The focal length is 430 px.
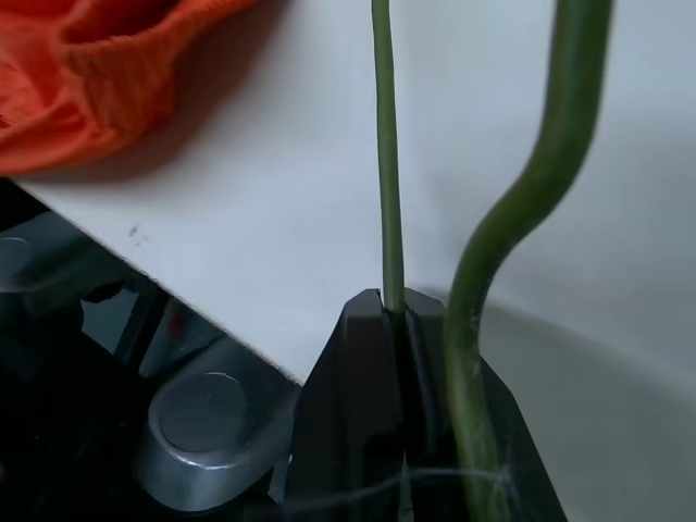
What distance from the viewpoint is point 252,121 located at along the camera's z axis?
5.55 inches

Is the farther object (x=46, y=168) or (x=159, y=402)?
(x=159, y=402)

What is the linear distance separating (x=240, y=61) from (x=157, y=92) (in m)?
0.03

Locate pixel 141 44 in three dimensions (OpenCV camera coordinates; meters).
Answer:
(-0.057, -0.061, 0.120)

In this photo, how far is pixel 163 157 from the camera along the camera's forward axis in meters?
0.15

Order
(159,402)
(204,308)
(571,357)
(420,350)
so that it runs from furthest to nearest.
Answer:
1. (159,402)
2. (204,308)
3. (571,357)
4. (420,350)

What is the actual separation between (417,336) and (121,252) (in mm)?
126

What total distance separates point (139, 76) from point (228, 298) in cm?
7.2

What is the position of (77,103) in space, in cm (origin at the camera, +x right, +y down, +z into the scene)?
(-8.2, -4.9, 13.1)

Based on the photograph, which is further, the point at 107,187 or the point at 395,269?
the point at 107,187

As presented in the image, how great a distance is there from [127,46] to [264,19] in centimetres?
4.6

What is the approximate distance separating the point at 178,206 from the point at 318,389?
104 mm

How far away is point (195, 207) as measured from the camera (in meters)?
0.14

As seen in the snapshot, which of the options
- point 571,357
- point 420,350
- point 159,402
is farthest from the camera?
point 159,402

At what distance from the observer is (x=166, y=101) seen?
0.468ft

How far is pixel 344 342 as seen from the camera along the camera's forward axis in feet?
0.23

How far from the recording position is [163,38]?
0.405 ft

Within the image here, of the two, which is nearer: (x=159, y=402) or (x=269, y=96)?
(x=269, y=96)

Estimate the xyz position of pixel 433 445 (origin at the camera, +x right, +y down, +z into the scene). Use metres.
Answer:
(0.013, 0.026, 0.060)

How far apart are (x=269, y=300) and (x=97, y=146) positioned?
78 mm

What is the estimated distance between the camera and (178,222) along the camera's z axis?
0.15 metres

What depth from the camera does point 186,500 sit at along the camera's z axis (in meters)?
0.29

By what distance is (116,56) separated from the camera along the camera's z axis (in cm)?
11.9
